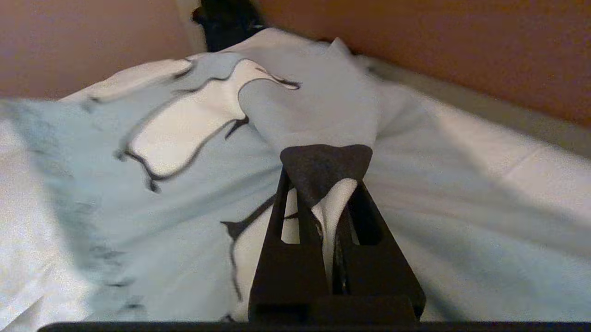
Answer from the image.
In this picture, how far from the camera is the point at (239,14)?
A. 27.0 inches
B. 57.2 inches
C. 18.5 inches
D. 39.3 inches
B

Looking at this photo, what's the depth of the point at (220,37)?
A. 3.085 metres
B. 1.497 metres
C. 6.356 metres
B

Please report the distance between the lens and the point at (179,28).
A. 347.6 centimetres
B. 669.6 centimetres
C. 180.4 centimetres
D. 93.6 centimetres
C

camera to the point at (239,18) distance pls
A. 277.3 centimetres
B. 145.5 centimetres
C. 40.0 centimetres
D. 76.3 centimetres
B

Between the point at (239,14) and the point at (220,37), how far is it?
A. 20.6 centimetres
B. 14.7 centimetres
B

